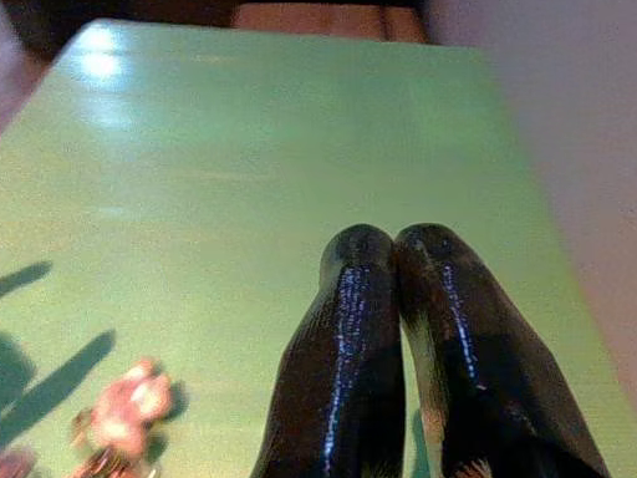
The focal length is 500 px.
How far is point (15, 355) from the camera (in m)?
0.278
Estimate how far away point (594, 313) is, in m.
0.319
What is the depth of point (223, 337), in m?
0.293
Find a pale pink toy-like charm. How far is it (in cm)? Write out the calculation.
Pixel: (137, 398)
Edge pixels: (109, 446), (154, 370)
Apparent span = √((154 - 109)² + (446 - 370)²) = 88 px
Actual span ≈ 4.3 cm
Depth = focal length · actual span / apparent span = 500 · 4.3 / 88 = 24.4 cm
